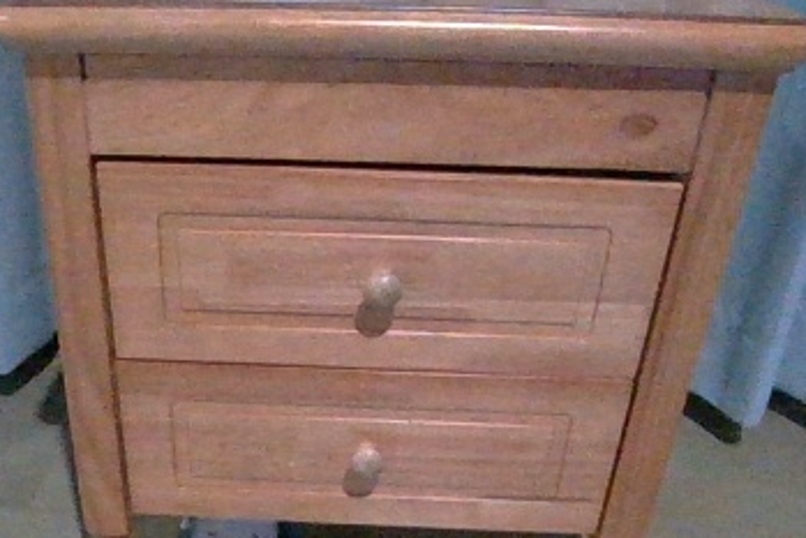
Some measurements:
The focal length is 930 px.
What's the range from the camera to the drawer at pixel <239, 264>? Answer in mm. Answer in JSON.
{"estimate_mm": 575}
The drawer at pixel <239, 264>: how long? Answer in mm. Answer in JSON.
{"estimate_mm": 346}
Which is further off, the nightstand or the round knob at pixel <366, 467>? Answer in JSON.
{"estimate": "round knob"}
